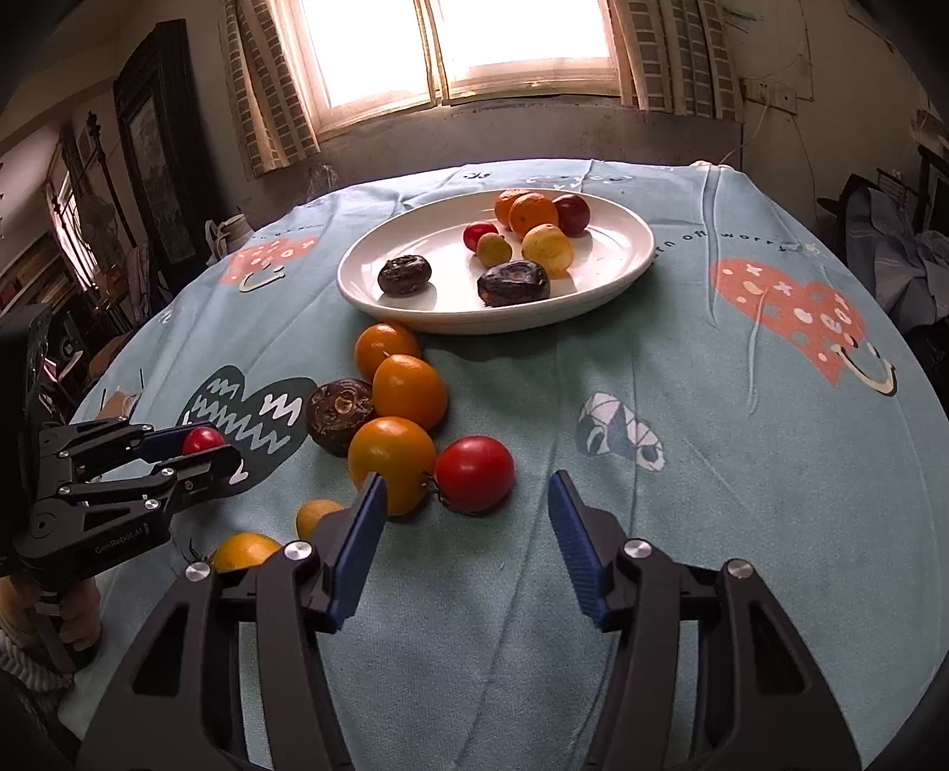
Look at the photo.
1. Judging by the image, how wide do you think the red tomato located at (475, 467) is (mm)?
31 mm.
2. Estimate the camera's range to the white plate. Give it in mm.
268 mm.
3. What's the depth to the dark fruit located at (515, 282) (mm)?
215 mm.
